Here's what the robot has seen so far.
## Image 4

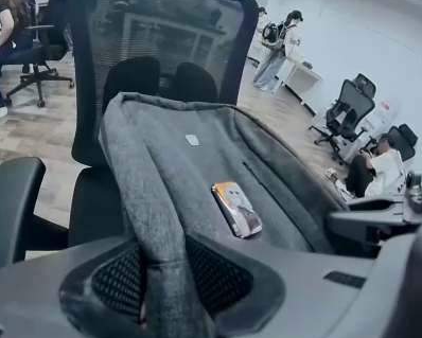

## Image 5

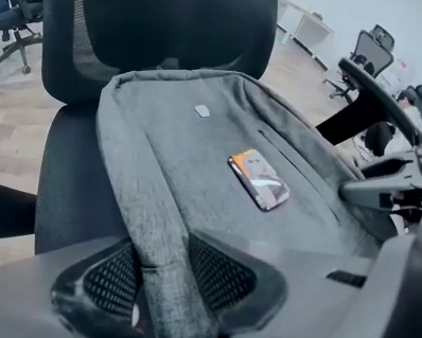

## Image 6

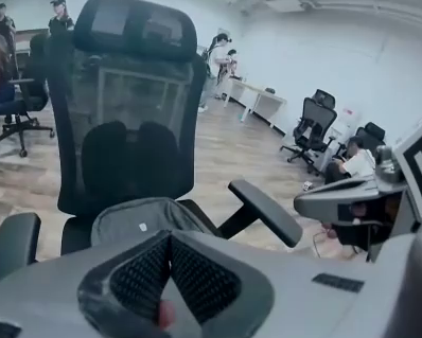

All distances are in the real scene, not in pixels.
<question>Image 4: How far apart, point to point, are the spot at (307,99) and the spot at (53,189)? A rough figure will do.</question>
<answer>~4453 millimeters</answer>
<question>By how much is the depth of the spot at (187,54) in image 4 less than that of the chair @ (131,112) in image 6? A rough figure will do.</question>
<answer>73 millimeters</answer>
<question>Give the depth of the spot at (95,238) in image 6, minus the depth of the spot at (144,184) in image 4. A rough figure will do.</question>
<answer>194 millimeters</answer>
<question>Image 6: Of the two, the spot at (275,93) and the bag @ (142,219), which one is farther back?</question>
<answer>the spot at (275,93)</answer>
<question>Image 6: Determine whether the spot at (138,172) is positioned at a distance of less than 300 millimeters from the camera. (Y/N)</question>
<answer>N</answer>
